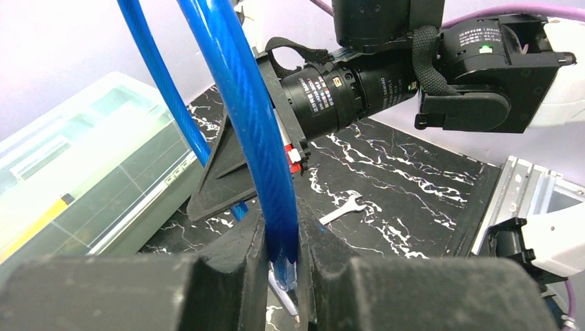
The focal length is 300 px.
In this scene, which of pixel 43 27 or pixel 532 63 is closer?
pixel 532 63

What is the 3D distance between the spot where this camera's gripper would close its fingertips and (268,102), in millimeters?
73

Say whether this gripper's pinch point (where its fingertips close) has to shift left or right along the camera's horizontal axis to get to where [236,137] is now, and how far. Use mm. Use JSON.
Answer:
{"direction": "left", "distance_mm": 36}

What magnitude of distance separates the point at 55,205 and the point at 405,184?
59.8 centimetres

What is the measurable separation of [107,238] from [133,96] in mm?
242

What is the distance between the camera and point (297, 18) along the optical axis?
2.349ft

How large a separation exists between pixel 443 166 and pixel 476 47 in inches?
19.33

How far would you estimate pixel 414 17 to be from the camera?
0.188 meters

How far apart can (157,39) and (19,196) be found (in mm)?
435

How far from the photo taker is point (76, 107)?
1.629 ft

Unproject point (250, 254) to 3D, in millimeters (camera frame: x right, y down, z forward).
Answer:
(-10, 23, 80)

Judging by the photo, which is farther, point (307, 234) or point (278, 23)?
point (278, 23)

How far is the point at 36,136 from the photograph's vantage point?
461 mm

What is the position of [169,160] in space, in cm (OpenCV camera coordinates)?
(-20.5, -1.4, 51.9)

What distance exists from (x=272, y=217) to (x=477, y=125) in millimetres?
178

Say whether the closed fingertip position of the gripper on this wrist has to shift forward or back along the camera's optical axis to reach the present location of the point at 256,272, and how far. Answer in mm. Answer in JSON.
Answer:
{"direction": "back", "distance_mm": 67}

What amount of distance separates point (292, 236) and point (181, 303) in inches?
2.94

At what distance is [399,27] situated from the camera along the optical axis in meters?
0.191

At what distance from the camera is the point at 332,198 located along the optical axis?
0.605 metres

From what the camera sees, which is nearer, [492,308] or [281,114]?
[492,308]

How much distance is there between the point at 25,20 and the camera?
1.577 ft

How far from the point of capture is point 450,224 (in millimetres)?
556

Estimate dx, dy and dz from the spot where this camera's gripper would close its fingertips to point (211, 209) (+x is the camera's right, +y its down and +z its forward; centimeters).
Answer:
(-5.4, 1.3, 7.1)

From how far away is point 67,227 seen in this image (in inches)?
16.18

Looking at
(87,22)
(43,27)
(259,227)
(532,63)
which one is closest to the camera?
(259,227)

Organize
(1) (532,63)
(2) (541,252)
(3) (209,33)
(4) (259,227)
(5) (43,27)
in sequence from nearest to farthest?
(3) (209,33) < (4) (259,227) < (1) (532,63) < (2) (541,252) < (5) (43,27)

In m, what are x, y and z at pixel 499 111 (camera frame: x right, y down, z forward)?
(0.137, -0.037, 0.191)
